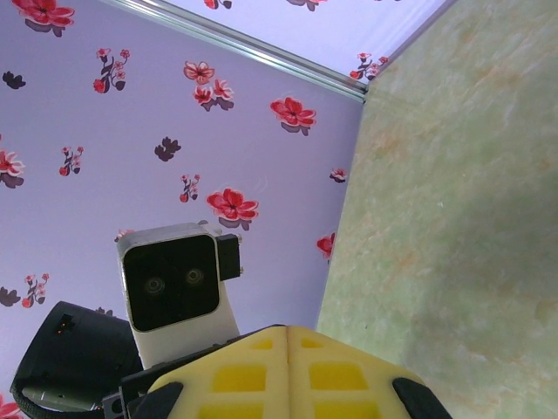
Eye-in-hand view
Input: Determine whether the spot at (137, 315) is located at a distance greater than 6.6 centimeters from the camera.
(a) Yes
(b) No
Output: (a) Yes
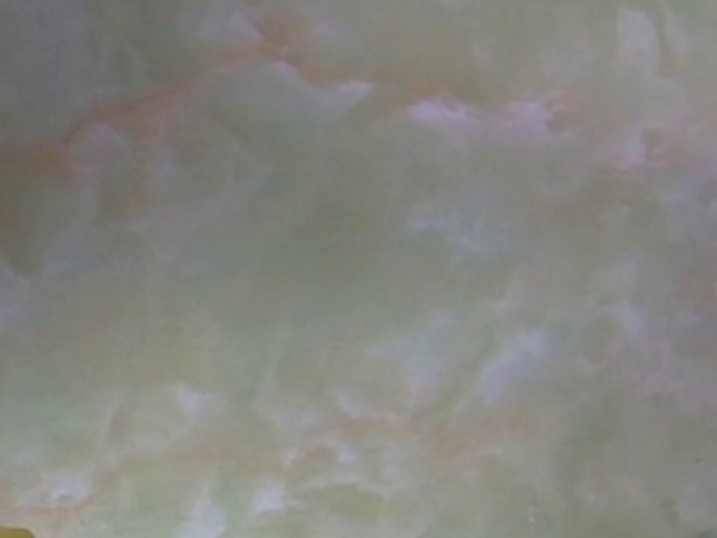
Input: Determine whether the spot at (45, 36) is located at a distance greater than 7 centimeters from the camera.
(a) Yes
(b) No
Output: (a) Yes
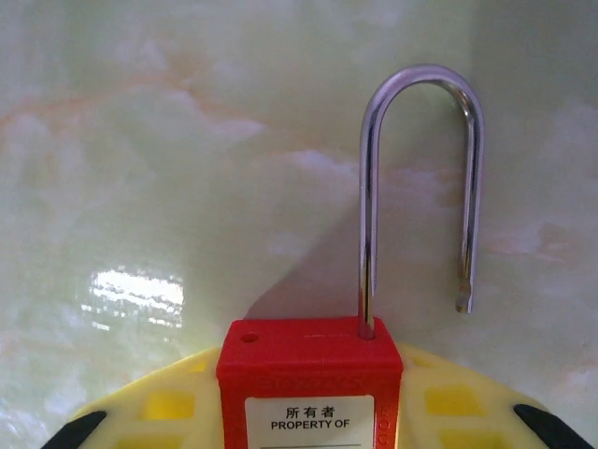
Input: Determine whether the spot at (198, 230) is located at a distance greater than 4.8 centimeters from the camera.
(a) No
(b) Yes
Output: (b) Yes
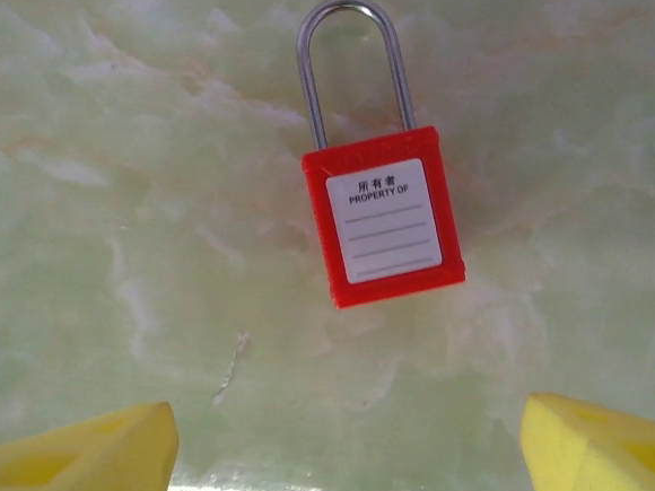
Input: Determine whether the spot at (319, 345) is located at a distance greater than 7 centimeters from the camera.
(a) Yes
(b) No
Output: (a) Yes
